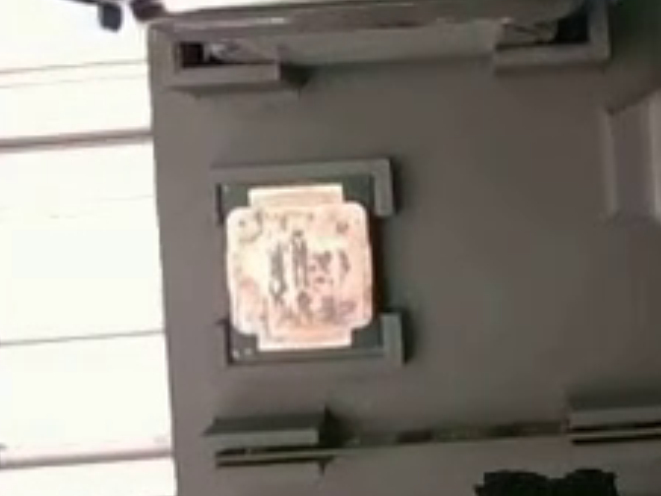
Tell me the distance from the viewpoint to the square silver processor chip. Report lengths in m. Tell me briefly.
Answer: Maybe 0.349 m.
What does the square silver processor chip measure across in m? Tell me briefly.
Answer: I'd estimate 0.043 m.
